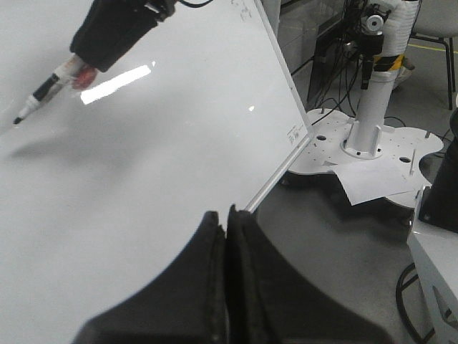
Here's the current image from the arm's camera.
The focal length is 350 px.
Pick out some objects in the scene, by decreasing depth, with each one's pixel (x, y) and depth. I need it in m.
white paper sheet: [362, 181], 1.786 m
whiteboard: [101, 189], 0.412 m

